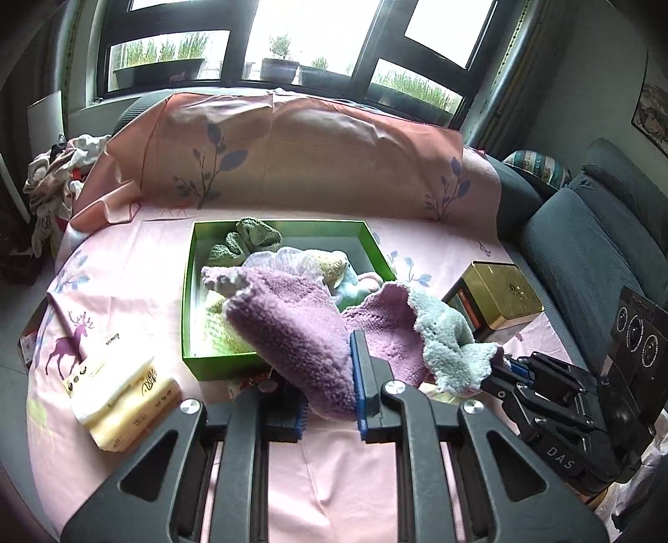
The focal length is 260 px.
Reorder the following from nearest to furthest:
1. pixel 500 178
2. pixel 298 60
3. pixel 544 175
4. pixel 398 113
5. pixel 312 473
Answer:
pixel 312 473, pixel 500 178, pixel 544 175, pixel 298 60, pixel 398 113

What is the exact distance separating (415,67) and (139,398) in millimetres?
1485

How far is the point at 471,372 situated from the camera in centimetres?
11.3

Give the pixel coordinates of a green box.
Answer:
[190,292]

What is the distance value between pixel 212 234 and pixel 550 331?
829 millimetres

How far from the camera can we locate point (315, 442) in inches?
9.45

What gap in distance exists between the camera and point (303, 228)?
39.1 centimetres

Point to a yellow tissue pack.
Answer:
(121, 401)

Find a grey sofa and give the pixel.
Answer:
(585,250)

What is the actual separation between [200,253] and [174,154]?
0.865ft

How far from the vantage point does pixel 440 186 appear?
61.3 cm

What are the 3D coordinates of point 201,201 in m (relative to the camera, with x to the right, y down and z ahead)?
(-0.277, -0.150, 0.468)

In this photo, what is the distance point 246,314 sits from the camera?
64mm

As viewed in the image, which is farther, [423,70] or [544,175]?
[423,70]

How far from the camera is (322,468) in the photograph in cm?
21.9

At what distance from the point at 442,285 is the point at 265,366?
369 mm

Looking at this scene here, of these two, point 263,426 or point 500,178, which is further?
point 500,178

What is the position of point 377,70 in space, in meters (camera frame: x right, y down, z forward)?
(0.205, -0.987, 0.945)

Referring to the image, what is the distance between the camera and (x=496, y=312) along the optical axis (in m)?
0.26

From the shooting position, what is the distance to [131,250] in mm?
325
